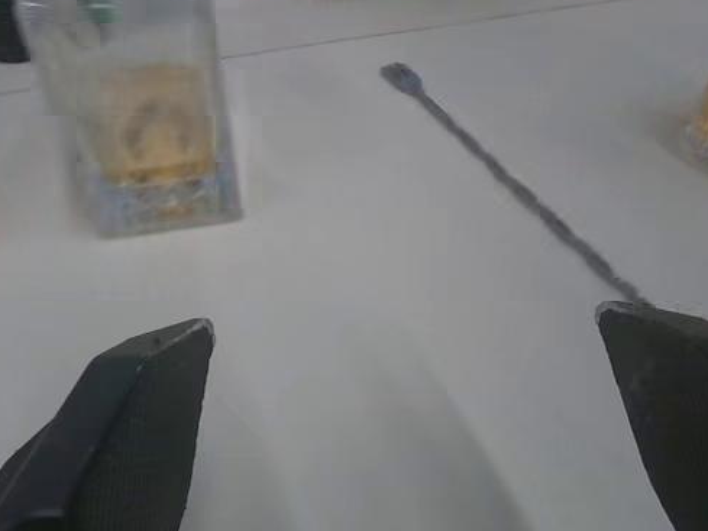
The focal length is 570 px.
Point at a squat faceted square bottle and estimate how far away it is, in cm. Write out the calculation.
Position in the image: (115, 3)
Edges: (43, 89), (220, 65)
Span in pixels = √((220 - 43)² + (89 - 65)²) = 179 px
Real span ≈ 5.5 cm
Depth = focal length · real span / span in pixels = 570 · 5.5 / 179 = 17.5 cm
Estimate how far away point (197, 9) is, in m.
0.178
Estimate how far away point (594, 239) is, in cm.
20.2
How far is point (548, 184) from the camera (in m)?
0.227
